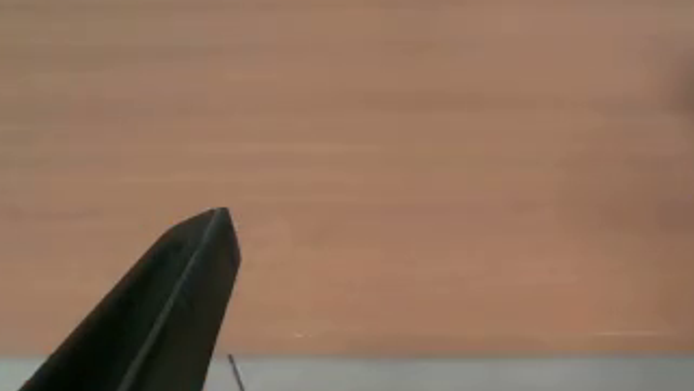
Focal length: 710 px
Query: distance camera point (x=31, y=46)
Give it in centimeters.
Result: 76.2 cm
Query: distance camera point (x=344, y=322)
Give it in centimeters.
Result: 40.9 cm
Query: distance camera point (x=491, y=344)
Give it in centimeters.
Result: 38.2 cm
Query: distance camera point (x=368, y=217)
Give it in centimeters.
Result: 48.2 cm
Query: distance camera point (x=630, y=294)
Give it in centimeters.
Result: 39.7 cm
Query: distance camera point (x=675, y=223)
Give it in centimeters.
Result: 44.1 cm
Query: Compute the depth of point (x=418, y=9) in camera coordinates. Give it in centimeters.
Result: 74.8 cm
